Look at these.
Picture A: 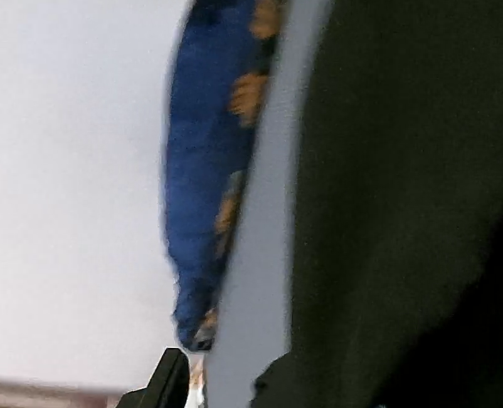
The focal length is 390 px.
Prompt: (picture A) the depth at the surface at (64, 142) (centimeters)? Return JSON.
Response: {"value_cm": 53.4}

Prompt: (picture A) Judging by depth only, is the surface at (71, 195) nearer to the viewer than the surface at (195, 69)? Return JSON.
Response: {"value": false}

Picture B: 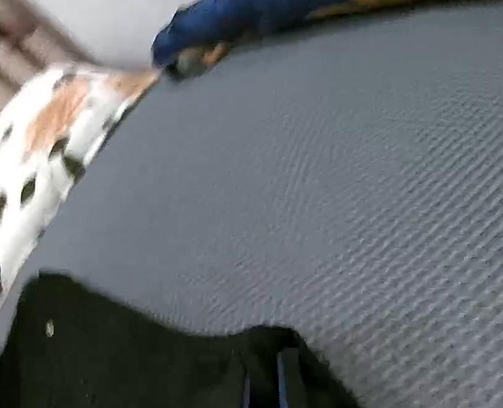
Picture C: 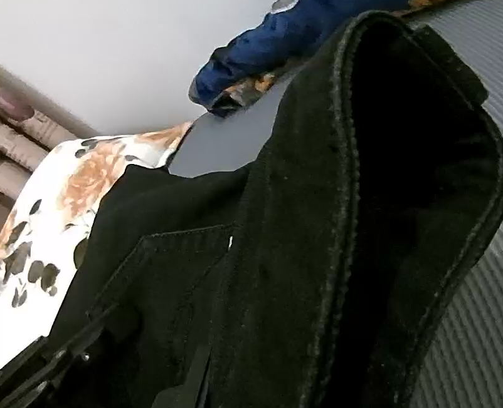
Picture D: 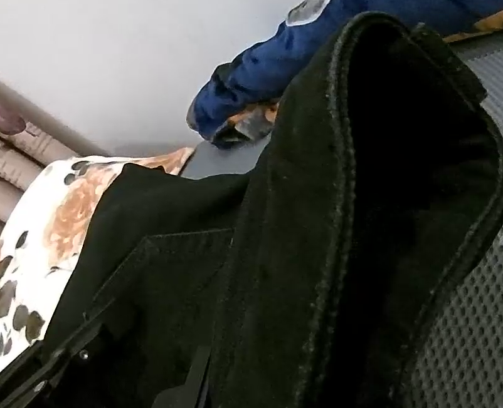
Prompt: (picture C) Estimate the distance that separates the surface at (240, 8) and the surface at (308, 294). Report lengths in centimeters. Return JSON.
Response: {"value_cm": 61.6}

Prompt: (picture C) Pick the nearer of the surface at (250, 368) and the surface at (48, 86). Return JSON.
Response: {"value": "surface at (250, 368)"}

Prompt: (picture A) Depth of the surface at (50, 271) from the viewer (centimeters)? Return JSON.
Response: {"value_cm": 70.9}

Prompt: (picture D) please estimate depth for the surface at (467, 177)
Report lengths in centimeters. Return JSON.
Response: {"value_cm": 9.2}

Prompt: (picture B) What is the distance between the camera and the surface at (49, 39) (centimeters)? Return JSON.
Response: {"value_cm": 91.3}

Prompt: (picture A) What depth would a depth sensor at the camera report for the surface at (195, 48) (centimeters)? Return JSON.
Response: {"value_cm": 38.4}

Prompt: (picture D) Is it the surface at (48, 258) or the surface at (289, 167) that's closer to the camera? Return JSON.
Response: {"value": "surface at (289, 167)"}

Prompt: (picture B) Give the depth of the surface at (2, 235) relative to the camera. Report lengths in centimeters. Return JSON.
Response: {"value_cm": 58.3}

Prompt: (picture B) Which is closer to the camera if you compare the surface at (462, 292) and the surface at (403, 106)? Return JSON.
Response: {"value": "surface at (462, 292)"}

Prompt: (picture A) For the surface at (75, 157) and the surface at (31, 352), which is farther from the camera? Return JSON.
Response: {"value": "surface at (31, 352)"}

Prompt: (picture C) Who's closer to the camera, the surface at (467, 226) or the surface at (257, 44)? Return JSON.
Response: {"value": "surface at (467, 226)"}

